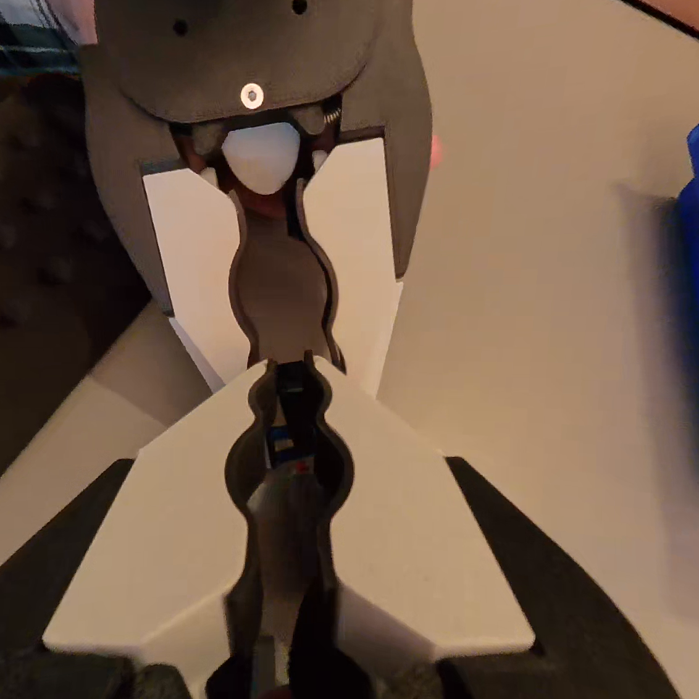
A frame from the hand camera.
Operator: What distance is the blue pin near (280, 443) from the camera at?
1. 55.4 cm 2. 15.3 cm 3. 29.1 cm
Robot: 2
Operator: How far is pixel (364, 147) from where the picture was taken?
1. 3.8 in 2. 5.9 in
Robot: 2
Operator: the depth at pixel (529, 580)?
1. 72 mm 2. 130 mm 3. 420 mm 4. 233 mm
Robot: 1
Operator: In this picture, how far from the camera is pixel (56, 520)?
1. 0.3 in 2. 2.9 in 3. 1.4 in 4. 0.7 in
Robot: 2
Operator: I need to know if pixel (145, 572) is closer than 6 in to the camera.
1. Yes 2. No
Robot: 1
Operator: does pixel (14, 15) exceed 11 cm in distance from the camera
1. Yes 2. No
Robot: 1
